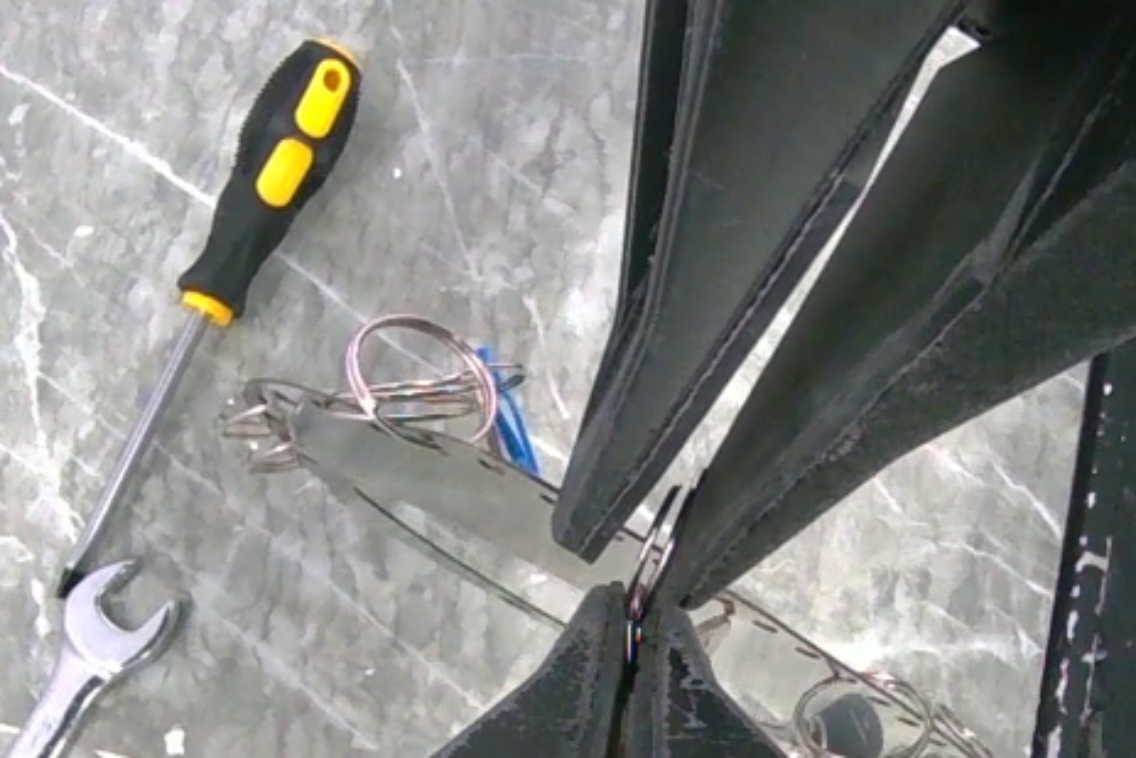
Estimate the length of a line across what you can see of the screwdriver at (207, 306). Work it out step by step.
Actual size ≈ 19.9 cm
Edges: (63, 597), (338, 46)
Size in pixels = √((338 − 63)² + (597 − 46)²) = 616 px
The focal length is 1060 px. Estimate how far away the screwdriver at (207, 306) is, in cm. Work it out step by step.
Depth = focal length × actual size ÷ size in pixels = 1060 × 19.9 ÷ 616 = 34.2 cm
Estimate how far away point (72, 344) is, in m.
0.35
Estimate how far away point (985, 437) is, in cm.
35.6
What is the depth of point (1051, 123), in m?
0.09
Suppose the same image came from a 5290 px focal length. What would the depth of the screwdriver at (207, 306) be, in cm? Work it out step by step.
Depth = focal length × actual size ÷ size in pixels = 5290 × 19.9 ÷ 616 = 170.9 cm
